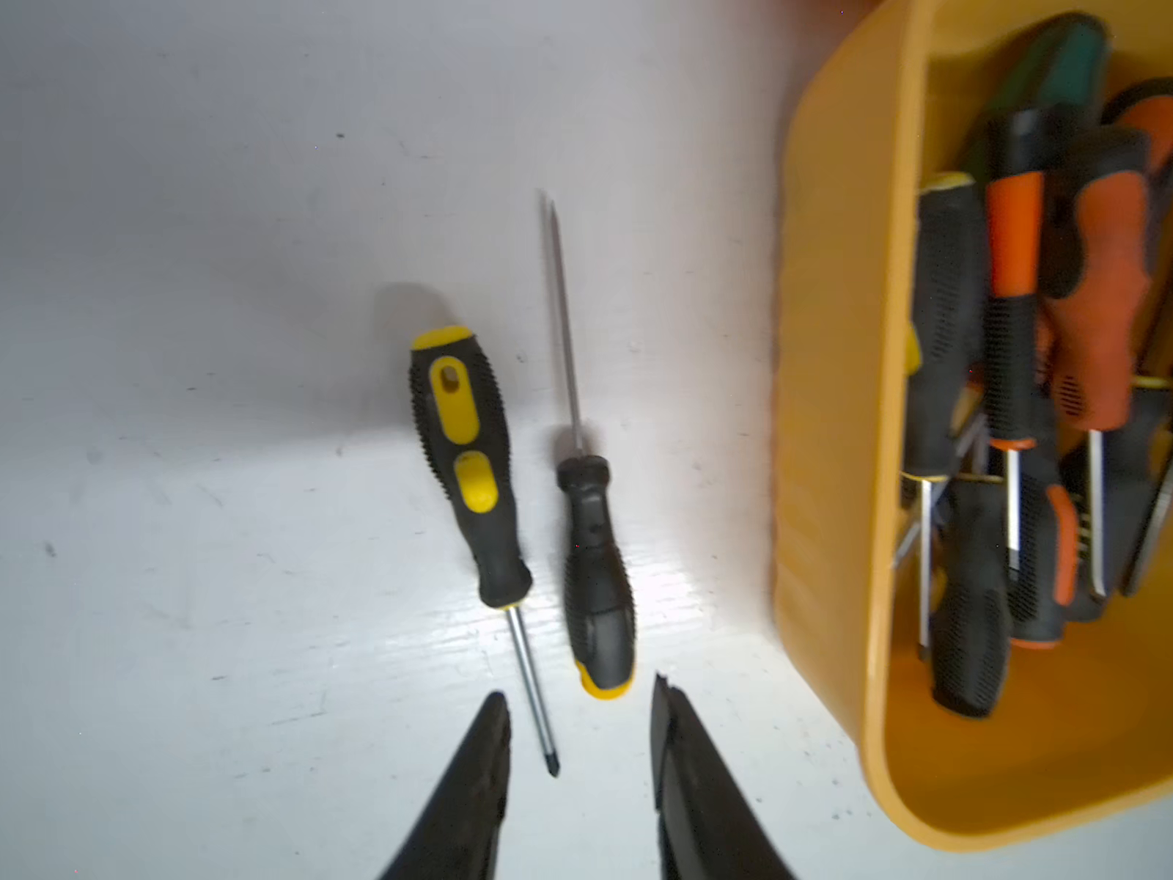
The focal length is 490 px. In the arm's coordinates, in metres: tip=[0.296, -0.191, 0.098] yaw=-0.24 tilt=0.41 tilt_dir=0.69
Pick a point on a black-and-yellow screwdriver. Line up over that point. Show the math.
Black-and-yellow screwdriver: at (463, 441)
Where the gripper would land: (530, 568)
Error right in the image ≈ -0.020 m
Error up in the image ≈ 0.043 m
Image right, in the arm's axes = (cos(yaw), sin(yaw)) = (cos(-0.24), sin(-0.24)) = (0.971, -0.238)
Image up, in the arm's axes = (-sin(yaw), cos(yaw)) = (0.238, 0.971)
Move = error right * image right + error up * image up = -0.020 * (0.971, -0.238) + 0.043 * (0.238, 0.971) = (-0.009, 0.047) m
Target = tip + move = (0.296, -0.191) + (-0.009, 0.047) = (0.287, -0.144) m
Distance to move = sqrt((-0.009)^2 + 0.047^2) = 0.048 m
Lined up already (within 0.02 m)? 0.048 >= 0.02, so no
